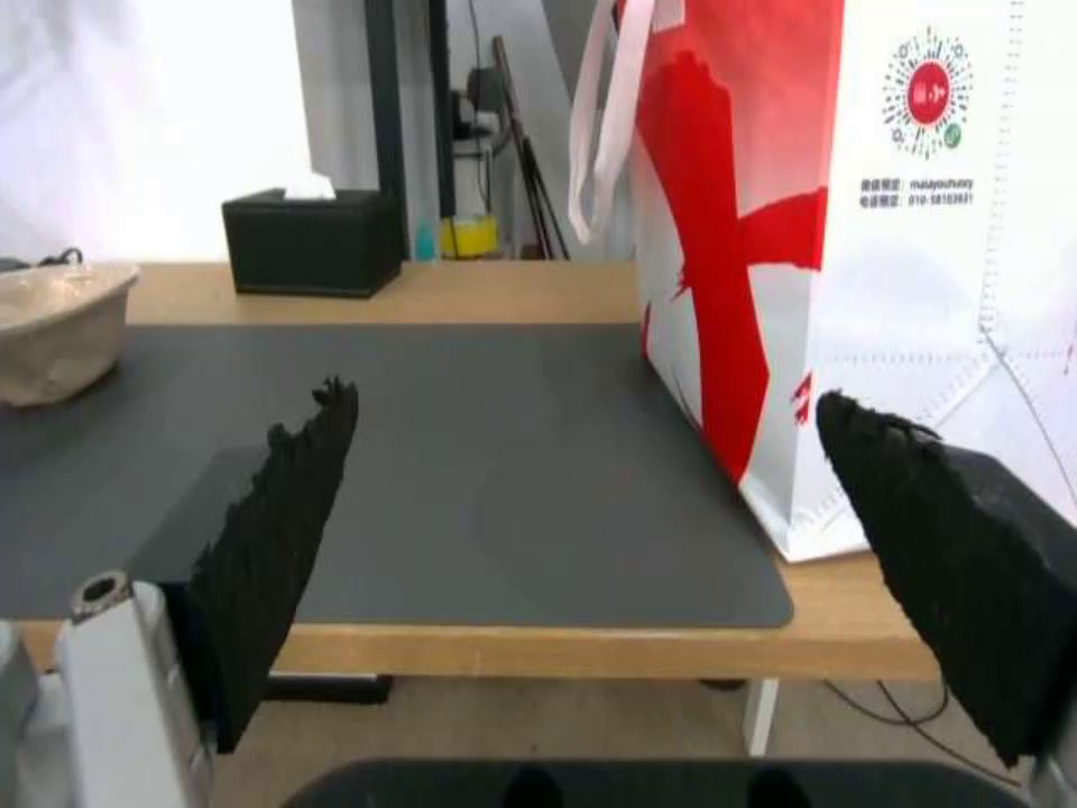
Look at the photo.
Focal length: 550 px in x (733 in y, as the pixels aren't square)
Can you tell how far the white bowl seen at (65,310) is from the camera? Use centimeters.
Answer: 44.6 centimeters
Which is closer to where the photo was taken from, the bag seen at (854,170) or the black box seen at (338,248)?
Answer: the bag
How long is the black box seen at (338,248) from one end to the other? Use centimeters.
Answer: 23.5 centimeters
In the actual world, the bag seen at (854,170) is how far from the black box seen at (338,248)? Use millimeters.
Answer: 620 millimeters
